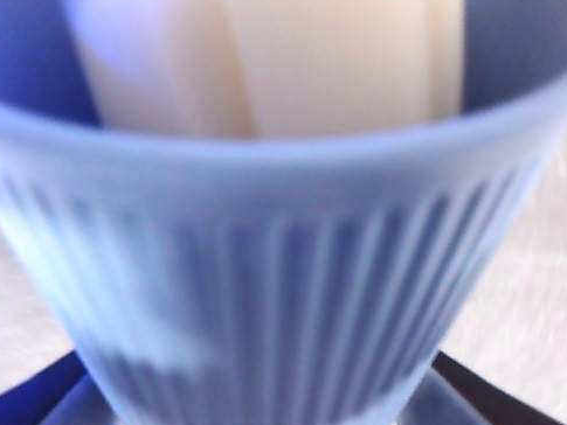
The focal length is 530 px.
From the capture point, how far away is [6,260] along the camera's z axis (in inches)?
6.97

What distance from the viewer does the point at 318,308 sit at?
6.7 centimetres

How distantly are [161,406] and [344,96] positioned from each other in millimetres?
72

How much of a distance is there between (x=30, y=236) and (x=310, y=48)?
0.068 meters

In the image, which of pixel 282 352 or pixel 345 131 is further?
pixel 345 131

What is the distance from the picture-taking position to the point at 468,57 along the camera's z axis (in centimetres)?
10.1

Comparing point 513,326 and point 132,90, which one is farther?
point 513,326

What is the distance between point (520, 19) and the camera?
0.091 metres

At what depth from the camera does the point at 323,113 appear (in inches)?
4.53

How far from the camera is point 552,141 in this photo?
30.2 cm

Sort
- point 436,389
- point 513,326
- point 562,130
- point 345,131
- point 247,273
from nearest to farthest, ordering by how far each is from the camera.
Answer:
point 247,273, point 436,389, point 345,131, point 562,130, point 513,326

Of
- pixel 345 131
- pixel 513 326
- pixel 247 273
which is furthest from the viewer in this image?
pixel 513 326

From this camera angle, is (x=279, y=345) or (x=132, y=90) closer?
(x=279, y=345)

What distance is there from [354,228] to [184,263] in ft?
0.068

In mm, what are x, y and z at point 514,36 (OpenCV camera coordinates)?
(39, -29, 92)

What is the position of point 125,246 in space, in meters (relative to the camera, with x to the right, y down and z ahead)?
(-0.019, 0.004, 0.063)

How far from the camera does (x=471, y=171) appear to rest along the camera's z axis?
0.068 m

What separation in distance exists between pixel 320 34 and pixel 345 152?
0.059m

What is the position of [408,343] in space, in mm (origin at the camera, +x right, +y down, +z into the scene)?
(19, 20, 79)

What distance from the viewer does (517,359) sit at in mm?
425

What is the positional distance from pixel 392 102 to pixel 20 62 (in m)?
0.071

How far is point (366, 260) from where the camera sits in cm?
6.5

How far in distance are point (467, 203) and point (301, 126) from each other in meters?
0.054
